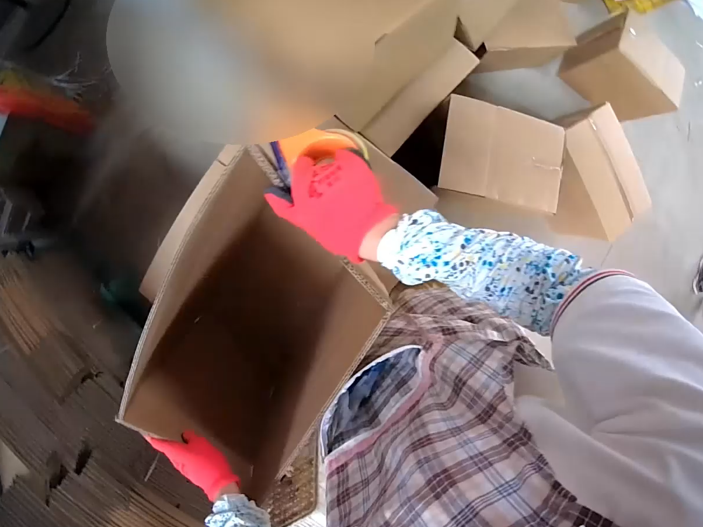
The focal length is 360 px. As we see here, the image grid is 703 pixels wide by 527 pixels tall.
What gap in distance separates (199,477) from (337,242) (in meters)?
0.37

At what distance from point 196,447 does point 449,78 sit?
3.381 feet

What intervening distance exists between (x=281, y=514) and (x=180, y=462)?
82.3 centimetres

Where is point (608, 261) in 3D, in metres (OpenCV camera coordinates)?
(1.223, -0.031, 1.421)

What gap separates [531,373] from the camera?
1.083ft

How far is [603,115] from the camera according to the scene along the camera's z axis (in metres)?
0.92

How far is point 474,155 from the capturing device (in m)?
0.89

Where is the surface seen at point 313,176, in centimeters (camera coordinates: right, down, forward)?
(-3.9, -8.5, 35.0)

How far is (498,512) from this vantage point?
0.15 metres

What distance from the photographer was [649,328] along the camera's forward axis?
17.9 centimetres

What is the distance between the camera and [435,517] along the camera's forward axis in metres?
0.18

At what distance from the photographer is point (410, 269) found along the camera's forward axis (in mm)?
338

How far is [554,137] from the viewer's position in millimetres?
902

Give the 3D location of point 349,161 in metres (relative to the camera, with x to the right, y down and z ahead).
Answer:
(-0.004, -0.104, 0.361)

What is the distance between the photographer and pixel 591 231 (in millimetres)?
1337
